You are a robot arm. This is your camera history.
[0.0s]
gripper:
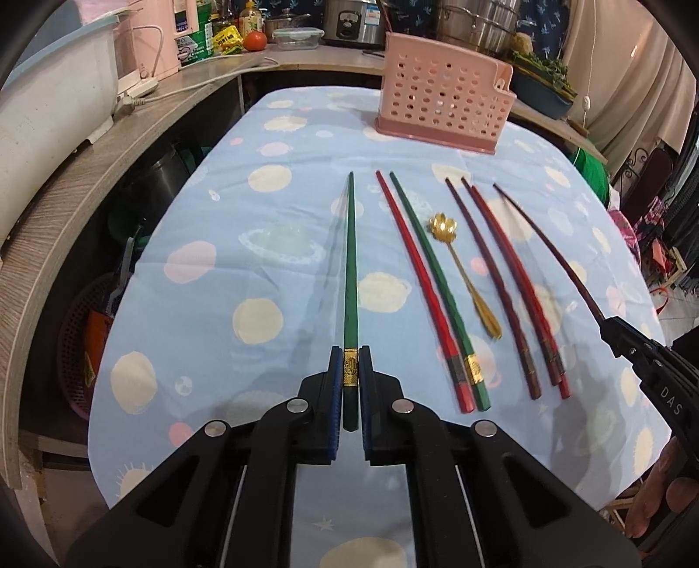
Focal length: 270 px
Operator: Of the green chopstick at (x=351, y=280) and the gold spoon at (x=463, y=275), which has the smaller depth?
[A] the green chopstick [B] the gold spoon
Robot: A
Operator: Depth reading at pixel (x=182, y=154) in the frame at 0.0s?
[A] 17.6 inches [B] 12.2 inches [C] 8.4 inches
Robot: A
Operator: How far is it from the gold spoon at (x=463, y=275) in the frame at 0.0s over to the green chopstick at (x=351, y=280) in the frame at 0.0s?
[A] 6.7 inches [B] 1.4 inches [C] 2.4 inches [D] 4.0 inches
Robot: D
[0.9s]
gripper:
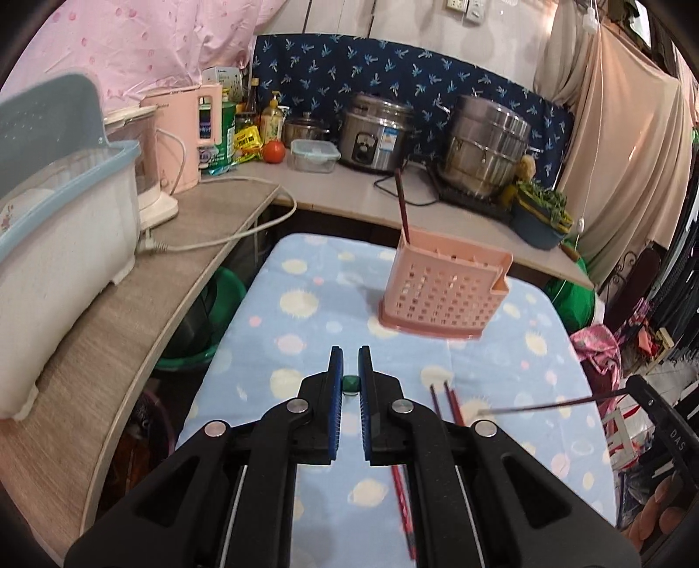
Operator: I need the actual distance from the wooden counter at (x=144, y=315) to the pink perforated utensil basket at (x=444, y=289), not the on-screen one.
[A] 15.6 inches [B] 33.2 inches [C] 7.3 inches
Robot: A
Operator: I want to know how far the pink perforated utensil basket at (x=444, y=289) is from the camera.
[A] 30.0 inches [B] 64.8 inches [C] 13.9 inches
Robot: C
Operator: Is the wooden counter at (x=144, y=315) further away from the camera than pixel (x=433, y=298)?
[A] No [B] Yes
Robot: A
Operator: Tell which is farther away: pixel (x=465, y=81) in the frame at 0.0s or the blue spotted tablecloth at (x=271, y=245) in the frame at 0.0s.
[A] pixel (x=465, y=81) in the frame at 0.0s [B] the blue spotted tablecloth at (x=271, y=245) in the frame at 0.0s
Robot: A
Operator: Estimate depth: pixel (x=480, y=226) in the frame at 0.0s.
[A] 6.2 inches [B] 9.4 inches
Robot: B
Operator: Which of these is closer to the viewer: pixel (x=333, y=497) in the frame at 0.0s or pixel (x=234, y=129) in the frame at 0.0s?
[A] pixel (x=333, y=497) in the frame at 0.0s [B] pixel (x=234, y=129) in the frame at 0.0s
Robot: A
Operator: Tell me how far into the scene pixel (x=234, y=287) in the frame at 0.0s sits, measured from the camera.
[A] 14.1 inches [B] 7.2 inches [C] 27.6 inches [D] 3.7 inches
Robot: B
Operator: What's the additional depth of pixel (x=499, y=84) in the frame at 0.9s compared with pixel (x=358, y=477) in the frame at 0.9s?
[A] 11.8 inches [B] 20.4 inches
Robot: B
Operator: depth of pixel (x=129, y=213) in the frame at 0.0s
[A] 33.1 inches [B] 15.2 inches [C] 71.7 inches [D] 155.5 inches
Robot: B
